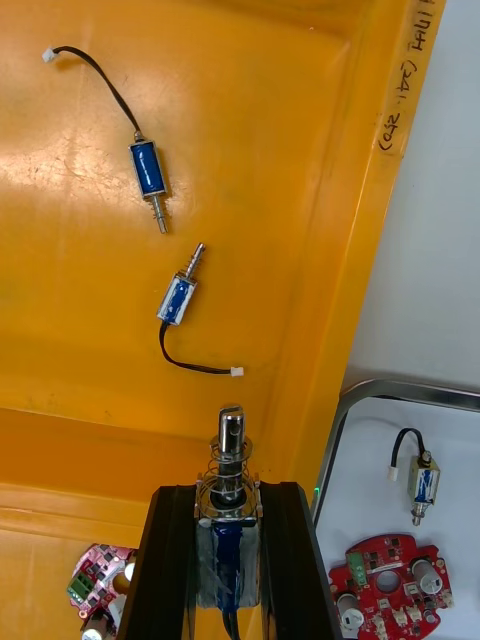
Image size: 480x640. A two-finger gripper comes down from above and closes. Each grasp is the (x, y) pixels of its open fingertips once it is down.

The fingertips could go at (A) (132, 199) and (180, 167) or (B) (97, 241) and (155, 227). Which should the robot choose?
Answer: A

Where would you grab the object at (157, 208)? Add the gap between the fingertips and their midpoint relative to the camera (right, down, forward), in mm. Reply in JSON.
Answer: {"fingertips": [[125, 196], [185, 183]], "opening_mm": 37, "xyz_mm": [-45, -72, 236]}

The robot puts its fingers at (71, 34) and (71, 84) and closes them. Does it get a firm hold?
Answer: Yes

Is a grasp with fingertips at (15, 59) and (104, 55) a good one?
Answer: No

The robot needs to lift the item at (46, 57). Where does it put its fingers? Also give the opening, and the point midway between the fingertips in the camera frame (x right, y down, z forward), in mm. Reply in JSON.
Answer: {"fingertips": [[67, 29], [75, 86]], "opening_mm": 29, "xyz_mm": [-90, -143, 220]}

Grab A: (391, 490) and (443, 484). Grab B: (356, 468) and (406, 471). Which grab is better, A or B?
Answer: A

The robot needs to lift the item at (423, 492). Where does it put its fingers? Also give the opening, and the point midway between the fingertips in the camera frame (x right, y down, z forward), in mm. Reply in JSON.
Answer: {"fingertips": [[391, 483], [441, 486]], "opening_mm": 38, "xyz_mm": [137, 129, 287]}

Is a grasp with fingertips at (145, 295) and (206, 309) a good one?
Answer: Yes

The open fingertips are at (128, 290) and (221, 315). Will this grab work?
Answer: Yes

